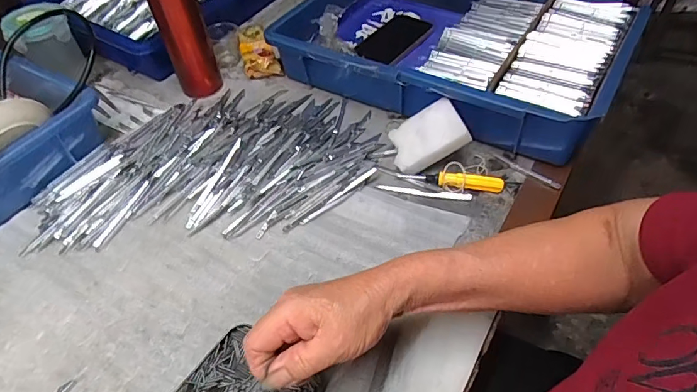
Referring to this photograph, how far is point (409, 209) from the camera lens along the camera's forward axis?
1.574ft

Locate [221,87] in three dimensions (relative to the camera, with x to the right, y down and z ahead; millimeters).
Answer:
(-184, -158, 649)

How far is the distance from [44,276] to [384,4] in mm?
621

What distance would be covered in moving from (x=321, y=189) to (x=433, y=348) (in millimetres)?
206

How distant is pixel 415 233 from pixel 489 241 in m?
0.124

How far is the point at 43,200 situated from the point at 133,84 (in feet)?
0.756

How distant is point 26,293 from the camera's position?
17.35 inches

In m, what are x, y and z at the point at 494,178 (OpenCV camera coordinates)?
(0.157, -0.019, 0.482)

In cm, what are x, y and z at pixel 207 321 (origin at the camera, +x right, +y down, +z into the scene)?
(-13.0, 11.6, 41.4)

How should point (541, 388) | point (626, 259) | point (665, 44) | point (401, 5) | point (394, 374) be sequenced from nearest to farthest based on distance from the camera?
point (626, 259), point (394, 374), point (541, 388), point (401, 5), point (665, 44)

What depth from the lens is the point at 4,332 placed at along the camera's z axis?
16.32 inches

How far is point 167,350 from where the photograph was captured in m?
0.398

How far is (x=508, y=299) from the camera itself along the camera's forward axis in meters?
0.326

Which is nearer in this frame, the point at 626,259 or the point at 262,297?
the point at 626,259

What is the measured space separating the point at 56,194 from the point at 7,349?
0.560ft

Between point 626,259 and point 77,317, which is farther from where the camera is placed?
point 77,317

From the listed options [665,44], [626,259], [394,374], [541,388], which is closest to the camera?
[626,259]

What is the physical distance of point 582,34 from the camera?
0.540 m

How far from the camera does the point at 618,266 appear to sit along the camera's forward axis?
0.311 metres

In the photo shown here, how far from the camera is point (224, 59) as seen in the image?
694 mm

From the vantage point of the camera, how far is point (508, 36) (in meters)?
0.582

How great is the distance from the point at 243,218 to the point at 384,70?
0.771 ft

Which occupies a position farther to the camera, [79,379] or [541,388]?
[541,388]
